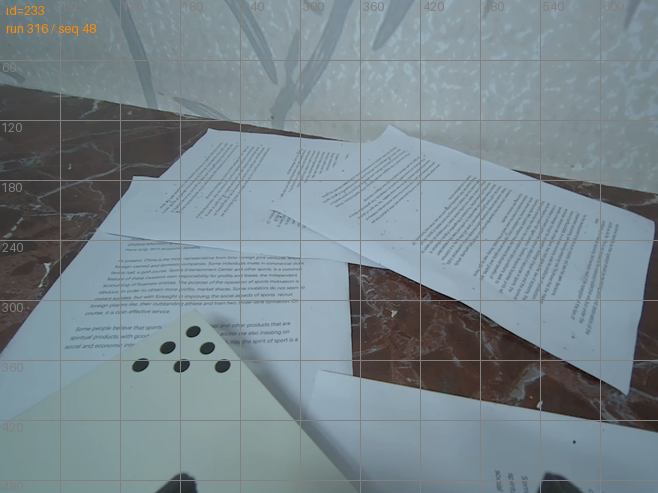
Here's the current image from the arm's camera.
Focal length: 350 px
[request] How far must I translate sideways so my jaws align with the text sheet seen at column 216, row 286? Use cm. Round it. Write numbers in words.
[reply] Ten centimetres to the left.
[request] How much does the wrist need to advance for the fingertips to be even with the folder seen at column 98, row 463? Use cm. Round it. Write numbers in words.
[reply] Five centimetres.
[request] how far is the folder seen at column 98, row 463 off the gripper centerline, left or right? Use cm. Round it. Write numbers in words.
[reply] Thirteen centimetres to the left.
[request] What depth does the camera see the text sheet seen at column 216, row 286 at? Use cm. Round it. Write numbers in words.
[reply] Twenty-five centimetres.
